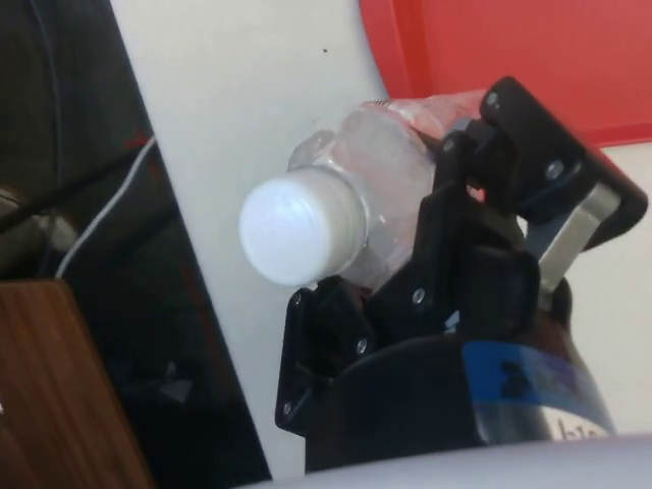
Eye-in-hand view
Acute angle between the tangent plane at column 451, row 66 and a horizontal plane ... 4°
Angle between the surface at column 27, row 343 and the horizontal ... 0°
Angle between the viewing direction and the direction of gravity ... 31°
